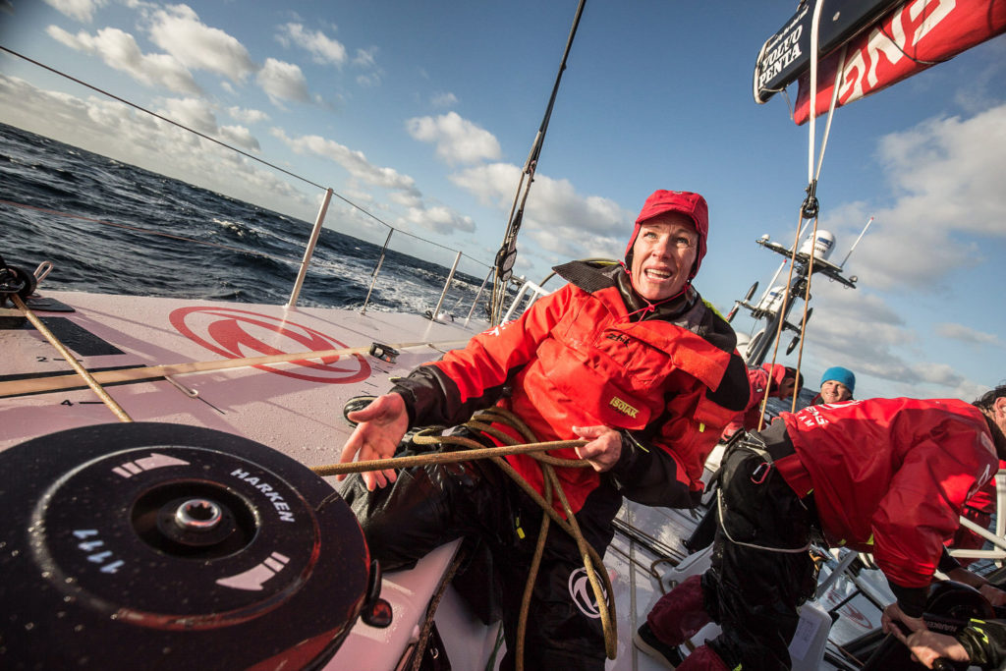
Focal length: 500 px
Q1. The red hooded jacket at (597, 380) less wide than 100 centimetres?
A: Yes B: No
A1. A

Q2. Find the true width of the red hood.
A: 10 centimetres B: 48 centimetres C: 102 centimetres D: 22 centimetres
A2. D

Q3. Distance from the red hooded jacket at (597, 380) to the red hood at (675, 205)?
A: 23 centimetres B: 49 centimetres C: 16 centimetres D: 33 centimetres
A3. B

